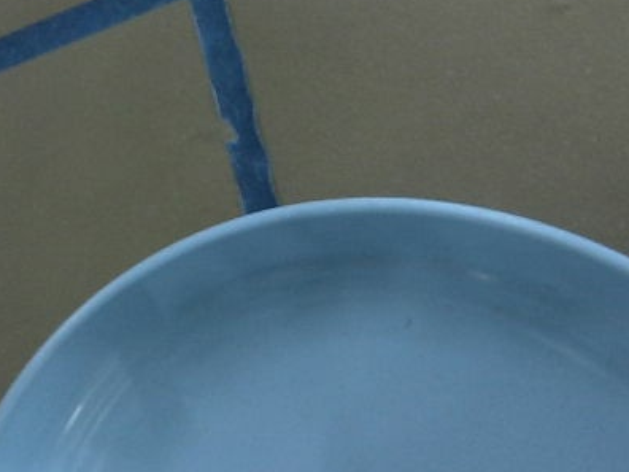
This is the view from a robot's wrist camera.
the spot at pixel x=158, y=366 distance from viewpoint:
17.6 centimetres.
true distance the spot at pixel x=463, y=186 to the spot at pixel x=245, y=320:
6.0 centimetres.
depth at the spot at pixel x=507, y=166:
17.3 centimetres.
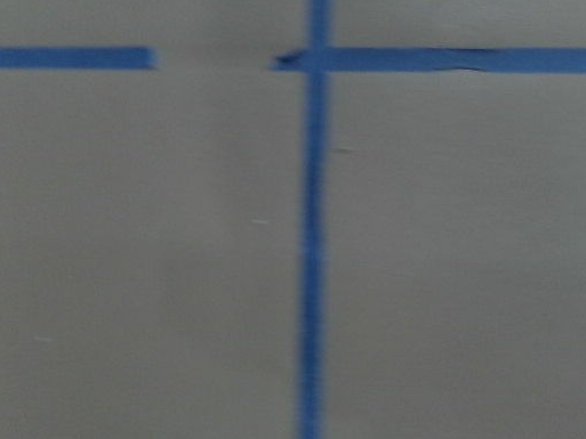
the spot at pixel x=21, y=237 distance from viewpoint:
23.4 centimetres.
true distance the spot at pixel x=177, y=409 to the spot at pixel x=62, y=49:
16.2 centimetres.
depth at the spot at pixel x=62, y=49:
23.4 centimetres.
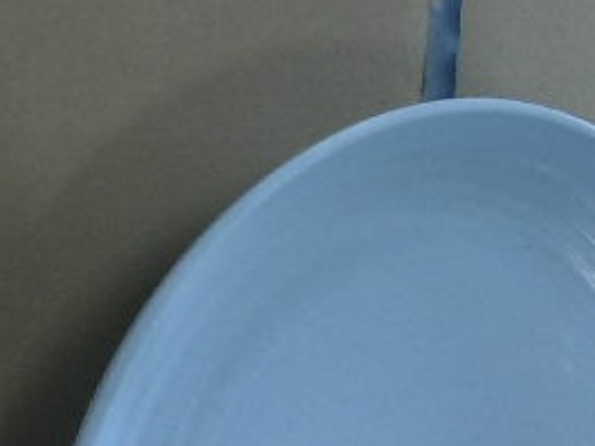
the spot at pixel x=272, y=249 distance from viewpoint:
21.4 centimetres.
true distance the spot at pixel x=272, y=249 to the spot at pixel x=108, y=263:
3.3 centimetres.
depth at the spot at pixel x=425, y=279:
24.7 centimetres.
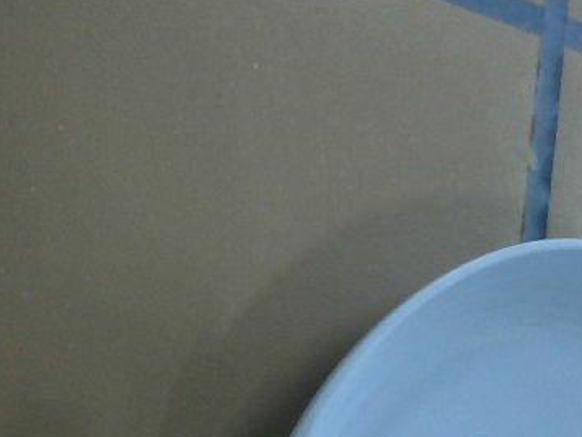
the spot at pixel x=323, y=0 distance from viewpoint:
20.9 centimetres.
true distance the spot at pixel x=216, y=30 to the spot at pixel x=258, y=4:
1.4 centimetres.
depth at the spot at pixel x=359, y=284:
20.5 centimetres.
